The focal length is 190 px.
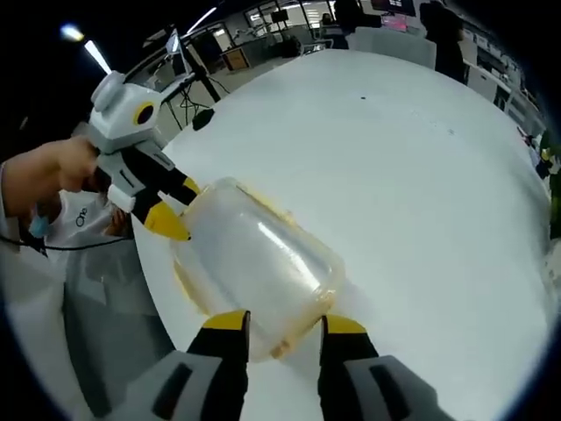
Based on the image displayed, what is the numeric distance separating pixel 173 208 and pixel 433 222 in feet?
1.438

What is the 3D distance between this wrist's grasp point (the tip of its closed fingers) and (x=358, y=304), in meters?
0.083

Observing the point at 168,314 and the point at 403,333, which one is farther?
the point at 168,314

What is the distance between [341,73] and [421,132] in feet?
1.187

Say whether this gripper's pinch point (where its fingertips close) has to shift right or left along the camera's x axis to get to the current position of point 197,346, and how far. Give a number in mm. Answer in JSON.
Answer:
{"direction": "left", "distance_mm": 48}

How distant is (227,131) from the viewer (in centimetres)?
40.0

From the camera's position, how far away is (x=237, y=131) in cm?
38.4

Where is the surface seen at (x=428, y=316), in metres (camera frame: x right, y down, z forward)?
(0.157, 0.099, 0.132)

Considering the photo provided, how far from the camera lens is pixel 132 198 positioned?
0.124 meters

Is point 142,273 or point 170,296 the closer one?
point 170,296

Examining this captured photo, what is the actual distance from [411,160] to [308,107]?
0.249 meters

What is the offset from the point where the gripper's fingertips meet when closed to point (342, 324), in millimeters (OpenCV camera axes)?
(22, 1, -40)

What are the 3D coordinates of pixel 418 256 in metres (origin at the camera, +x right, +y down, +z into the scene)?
(0.154, 0.038, 0.165)

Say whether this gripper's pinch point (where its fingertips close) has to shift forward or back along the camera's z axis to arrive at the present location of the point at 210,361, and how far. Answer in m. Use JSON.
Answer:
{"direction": "back", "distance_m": 0.078}

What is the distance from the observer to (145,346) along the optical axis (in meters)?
0.190

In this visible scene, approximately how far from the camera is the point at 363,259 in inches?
7.34

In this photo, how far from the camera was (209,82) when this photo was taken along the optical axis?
0.669 m

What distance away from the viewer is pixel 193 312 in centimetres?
21.6

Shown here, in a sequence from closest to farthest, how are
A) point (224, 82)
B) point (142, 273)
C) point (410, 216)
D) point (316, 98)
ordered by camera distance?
point (410, 216), point (142, 273), point (316, 98), point (224, 82)

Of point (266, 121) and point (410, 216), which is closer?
point (410, 216)

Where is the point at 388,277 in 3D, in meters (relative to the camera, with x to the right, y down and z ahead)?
(0.114, 0.058, 0.168)

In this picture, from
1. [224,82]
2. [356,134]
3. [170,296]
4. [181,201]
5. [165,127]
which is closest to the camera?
[181,201]

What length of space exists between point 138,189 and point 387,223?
26.8 centimetres

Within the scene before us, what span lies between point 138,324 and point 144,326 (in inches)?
0.44

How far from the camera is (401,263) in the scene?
169mm

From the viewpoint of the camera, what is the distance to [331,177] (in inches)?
9.69

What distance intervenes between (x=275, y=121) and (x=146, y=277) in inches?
16.23
